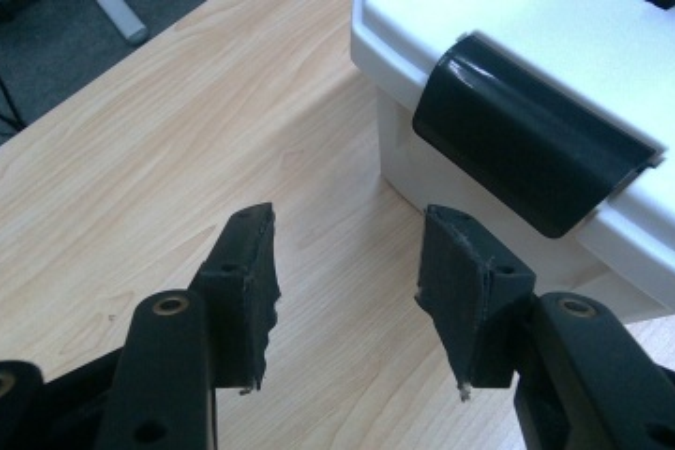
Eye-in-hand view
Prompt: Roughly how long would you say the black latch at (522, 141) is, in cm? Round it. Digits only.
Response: 7

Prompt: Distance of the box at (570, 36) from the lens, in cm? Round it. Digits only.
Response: 14

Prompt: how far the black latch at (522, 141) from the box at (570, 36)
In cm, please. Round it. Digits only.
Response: 4

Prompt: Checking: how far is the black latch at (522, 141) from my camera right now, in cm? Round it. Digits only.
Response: 13

